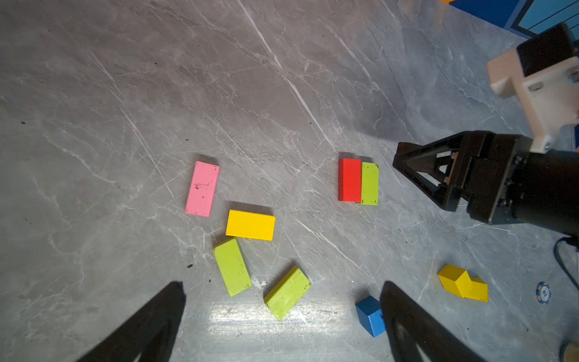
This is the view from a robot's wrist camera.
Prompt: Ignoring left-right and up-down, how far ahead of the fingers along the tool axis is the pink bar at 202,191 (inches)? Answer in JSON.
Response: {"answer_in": 6.1}

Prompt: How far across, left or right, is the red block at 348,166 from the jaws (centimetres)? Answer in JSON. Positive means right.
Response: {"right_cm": 10.3}

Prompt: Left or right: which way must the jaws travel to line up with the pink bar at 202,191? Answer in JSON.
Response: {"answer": "left"}

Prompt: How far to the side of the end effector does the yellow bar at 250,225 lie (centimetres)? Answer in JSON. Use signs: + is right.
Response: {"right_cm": -3.8}

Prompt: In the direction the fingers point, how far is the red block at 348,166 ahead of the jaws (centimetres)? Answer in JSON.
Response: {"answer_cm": 21.5}

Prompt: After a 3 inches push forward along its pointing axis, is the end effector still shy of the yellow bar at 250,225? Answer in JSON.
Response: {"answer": true}

